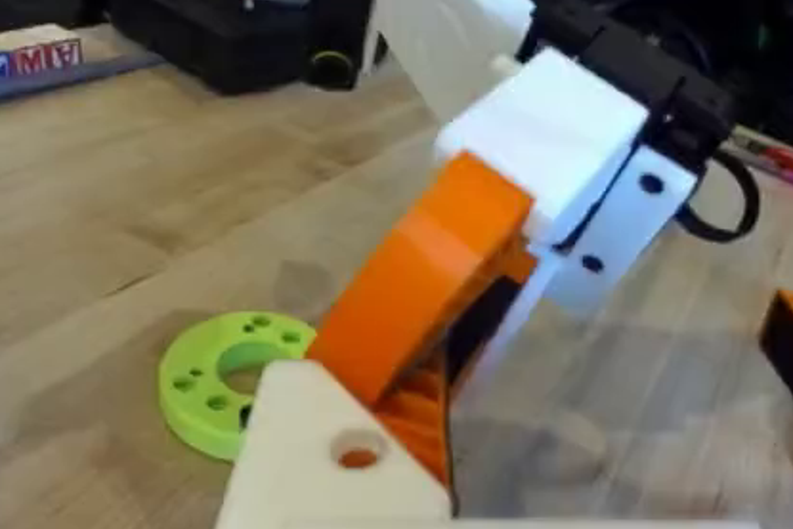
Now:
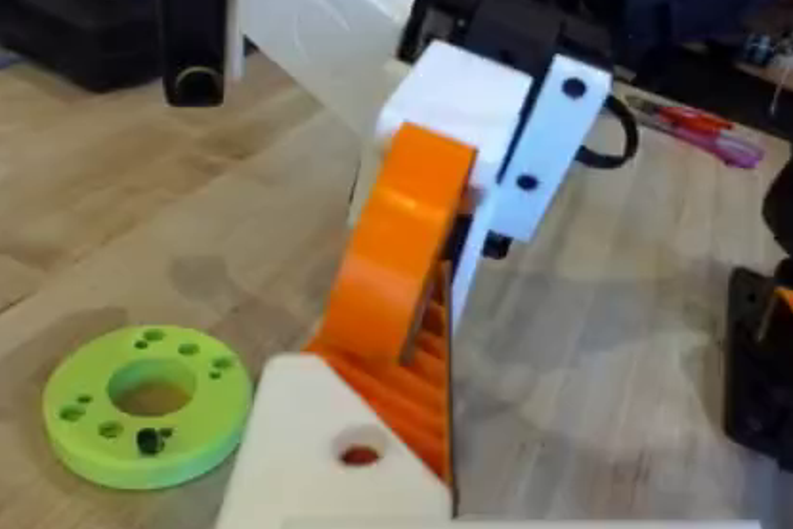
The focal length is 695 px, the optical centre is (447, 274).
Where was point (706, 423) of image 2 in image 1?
[789, 468]
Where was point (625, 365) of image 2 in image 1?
[710, 403]
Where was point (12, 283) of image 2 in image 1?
[139, 262]
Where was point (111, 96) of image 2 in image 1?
[238, 99]
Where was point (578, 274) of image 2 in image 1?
[668, 307]
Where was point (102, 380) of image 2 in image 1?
[212, 357]
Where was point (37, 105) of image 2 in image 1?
[172, 103]
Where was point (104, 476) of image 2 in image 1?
[206, 444]
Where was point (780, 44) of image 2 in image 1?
out of view
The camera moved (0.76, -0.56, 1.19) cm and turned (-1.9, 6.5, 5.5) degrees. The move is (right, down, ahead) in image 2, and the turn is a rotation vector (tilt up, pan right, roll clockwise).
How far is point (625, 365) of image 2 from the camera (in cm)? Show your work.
In image 1: (710, 403)
Lens distortion: small
With the camera's turn undone = (710, 403) rotated by (1.9, -6.5, -5.5) degrees = (632, 354)
Disparity in y = 354 − 365 = -11 px
Pixels from centre = 354 − 274 = 80 px
Depth = (focal length × move down − pixels from centre × move ahead) / disparity = (695 × (-0.56) − 80 × 1.19) / (-11) = (-389.2 − 95.2) / (-11) = -484.4 / (-11) = 44.0 cm
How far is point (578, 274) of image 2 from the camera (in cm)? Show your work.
In image 1: (668, 307)
Lens distortion: small
With the camera's turn undone = (668, 307) rotated by (1.9, -6.5, -5.5) degrees = (585, 266)
Disparity in y = 266 − 274 = -8 px, too small to triangulate
Depth by eye ≈ 52.4 cm
